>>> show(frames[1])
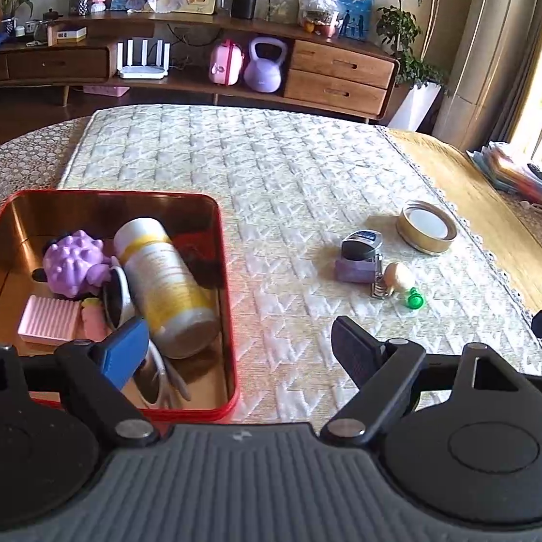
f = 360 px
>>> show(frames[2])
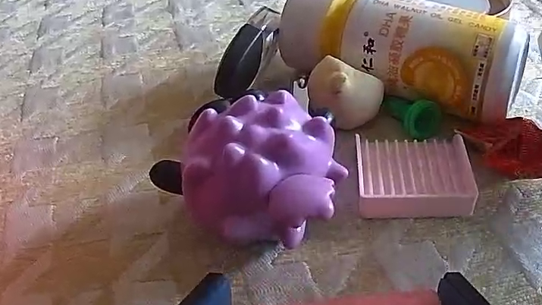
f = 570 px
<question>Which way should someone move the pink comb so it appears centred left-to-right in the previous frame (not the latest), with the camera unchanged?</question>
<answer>right</answer>
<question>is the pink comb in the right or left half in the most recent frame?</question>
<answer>right</answer>
